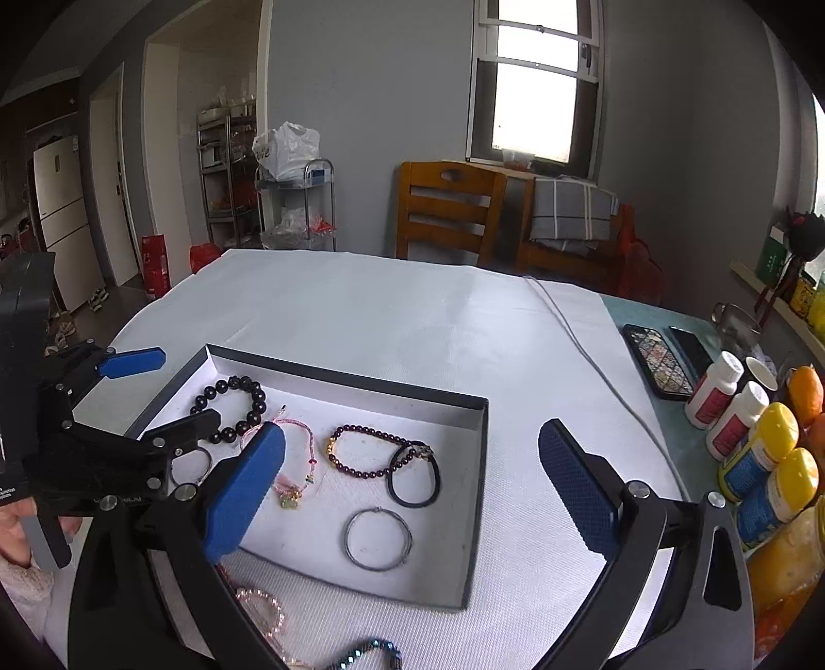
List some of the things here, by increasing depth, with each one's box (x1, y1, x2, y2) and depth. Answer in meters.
1. shallow rectangular box: [127, 345, 488, 609], 0.172 m
2. pink beaded bracelet: [240, 405, 317, 509], 0.207 m
3. black beaded bracelet: [190, 375, 267, 444], 0.239 m
4. dark red beaded bracelet: [325, 425, 432, 479], 0.255 m
5. smartphone: [622, 324, 693, 401], 0.335 m
6. wooden chair: [516, 180, 634, 294], 0.979 m
7. wooden chair: [397, 161, 507, 266], 1.106 m

